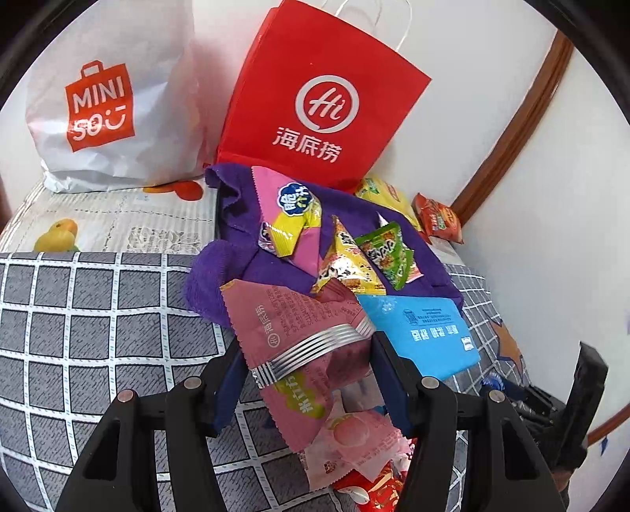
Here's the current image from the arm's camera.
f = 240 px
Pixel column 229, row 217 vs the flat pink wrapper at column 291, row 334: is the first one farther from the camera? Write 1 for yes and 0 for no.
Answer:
1
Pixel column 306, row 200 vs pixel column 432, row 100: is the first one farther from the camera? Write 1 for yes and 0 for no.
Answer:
0
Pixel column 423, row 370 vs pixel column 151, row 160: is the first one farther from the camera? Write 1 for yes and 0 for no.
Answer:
0
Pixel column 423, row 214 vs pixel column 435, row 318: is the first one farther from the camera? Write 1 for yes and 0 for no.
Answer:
1
